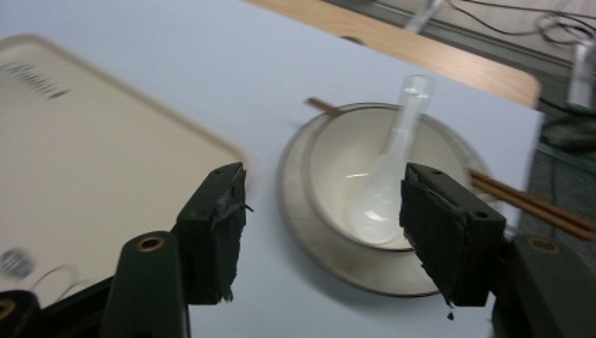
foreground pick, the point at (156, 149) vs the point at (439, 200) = point at (439, 200)
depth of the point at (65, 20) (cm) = 42
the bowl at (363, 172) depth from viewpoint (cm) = 25
